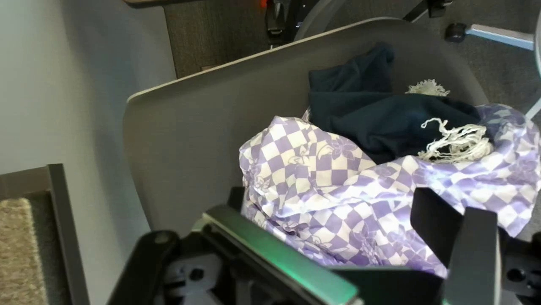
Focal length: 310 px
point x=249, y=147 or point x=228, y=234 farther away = point x=249, y=147
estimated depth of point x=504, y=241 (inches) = 4.3
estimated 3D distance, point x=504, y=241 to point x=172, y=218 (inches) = 14.2
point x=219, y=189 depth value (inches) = 15.6
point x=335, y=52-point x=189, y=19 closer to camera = point x=335, y=52
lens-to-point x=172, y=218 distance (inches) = 15.7
